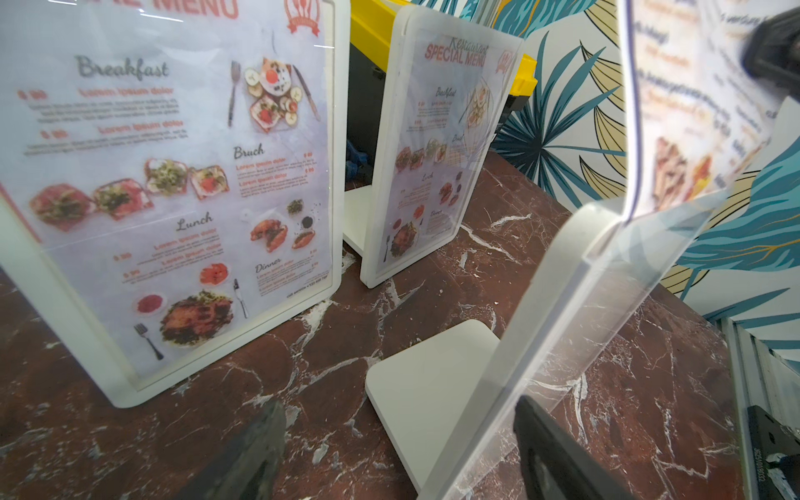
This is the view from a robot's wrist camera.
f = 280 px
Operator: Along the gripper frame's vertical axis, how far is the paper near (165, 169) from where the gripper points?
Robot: Up 2.3 inches
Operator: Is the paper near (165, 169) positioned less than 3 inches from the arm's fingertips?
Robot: Nope
